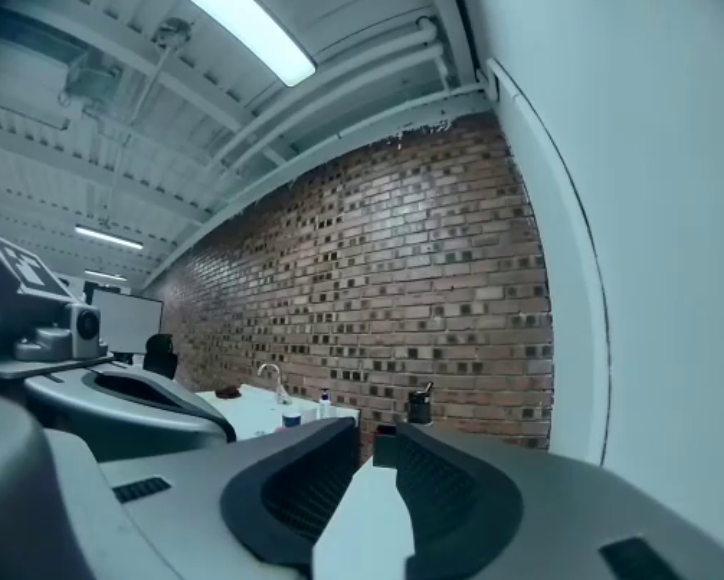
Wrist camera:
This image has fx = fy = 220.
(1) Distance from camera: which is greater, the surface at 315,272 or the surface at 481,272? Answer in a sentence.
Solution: I'd go with the surface at 315,272.
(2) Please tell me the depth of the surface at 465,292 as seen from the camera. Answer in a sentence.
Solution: That's 33.4 in.
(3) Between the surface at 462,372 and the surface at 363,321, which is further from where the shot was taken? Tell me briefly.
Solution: The surface at 363,321.
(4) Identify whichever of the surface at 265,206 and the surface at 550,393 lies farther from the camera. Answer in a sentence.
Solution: It would be the surface at 265,206.
